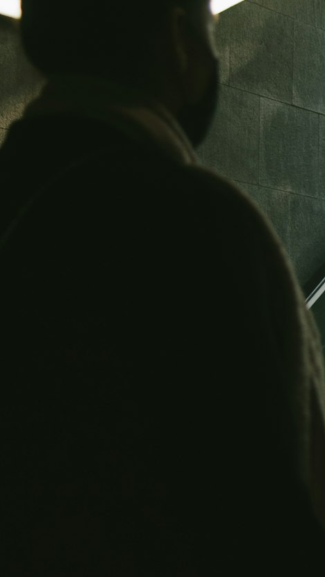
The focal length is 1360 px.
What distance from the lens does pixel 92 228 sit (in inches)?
39.8

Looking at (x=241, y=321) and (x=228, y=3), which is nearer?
(x=241, y=321)

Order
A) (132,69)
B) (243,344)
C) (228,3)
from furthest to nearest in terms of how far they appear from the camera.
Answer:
(228,3) > (132,69) > (243,344)

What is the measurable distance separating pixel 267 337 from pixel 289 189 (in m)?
6.56

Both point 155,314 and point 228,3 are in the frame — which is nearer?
point 155,314

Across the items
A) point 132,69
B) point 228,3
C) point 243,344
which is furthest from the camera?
point 228,3

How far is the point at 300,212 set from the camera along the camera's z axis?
757 centimetres

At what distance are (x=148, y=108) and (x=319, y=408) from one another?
28cm

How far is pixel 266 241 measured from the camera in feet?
3.32

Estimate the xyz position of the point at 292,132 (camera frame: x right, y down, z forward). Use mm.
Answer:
(716, -860, 7505)

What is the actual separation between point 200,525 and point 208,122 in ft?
1.28

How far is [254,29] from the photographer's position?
7259 mm

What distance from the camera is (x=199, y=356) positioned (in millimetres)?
960

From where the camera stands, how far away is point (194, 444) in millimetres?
960

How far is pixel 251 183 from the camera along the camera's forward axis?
23.4ft

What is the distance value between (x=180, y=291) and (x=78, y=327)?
0.30 feet

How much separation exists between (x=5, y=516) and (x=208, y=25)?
45 cm

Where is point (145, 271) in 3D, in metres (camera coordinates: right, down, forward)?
(-0.01, -0.01, 0.98)

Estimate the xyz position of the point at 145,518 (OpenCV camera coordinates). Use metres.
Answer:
(-0.01, 0.17, 0.98)

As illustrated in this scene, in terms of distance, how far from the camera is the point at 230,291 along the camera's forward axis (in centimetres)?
96

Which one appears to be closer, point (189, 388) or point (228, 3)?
point (189, 388)

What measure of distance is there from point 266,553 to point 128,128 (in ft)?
1.17

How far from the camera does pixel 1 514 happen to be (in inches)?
40.7
